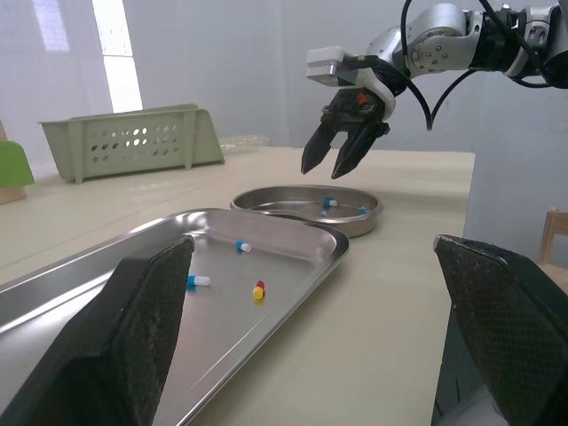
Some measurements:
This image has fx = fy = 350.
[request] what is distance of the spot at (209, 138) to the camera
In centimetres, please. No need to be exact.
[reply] ~71 centimetres
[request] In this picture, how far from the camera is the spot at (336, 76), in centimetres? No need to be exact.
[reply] ~36 centimetres
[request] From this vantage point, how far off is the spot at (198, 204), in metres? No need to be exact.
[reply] ~0.48 metres
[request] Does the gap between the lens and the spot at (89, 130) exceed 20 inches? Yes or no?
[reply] Yes
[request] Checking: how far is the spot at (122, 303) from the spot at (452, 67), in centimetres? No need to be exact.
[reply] ~42 centimetres
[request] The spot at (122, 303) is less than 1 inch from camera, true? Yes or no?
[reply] No
